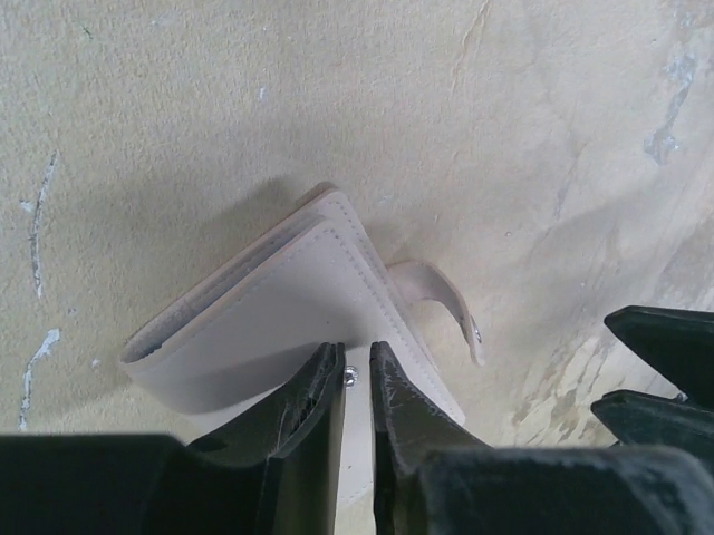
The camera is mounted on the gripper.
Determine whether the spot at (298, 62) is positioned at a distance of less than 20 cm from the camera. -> yes
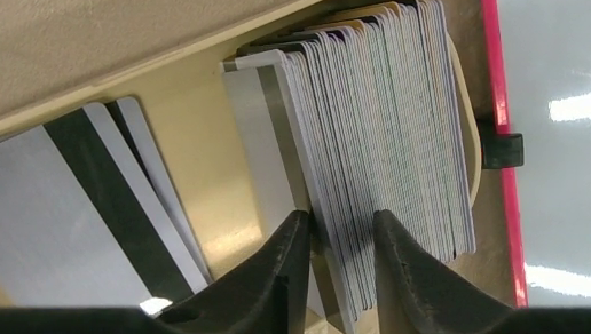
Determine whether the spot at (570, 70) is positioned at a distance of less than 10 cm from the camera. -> no
